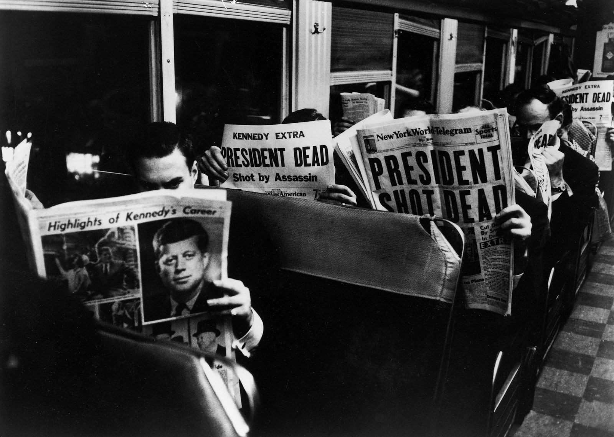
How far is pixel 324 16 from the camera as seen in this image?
11.3 feet

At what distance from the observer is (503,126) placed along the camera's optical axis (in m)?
1.55

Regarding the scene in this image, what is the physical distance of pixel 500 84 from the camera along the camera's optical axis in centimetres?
740

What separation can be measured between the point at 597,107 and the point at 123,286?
4066mm

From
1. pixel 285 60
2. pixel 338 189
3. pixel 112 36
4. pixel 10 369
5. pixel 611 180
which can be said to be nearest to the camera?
pixel 10 369

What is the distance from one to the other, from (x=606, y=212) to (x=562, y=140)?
4.97ft

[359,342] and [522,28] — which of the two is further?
[522,28]

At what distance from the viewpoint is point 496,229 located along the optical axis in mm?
1632

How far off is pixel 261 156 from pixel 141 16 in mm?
879

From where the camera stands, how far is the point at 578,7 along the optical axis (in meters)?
8.42

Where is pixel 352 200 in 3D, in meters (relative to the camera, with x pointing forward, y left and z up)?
(1.83, -0.15, 0.06)

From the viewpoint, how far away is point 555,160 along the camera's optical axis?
110 inches

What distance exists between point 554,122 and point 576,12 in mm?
7432

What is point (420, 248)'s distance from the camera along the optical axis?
4.70ft

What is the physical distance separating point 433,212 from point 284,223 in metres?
0.44

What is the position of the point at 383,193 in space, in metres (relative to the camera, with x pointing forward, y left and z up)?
(1.70, -0.23, 0.07)

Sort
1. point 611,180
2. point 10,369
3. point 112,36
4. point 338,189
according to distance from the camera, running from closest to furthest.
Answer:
point 10,369 → point 338,189 → point 112,36 → point 611,180

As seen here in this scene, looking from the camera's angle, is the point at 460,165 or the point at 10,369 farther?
the point at 460,165

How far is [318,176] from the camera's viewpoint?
6.39 feet

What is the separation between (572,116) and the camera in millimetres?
3688

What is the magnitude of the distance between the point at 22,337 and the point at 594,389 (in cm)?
299

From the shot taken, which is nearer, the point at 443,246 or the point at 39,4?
the point at 443,246

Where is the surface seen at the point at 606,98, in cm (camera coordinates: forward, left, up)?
(420, -223, 90)
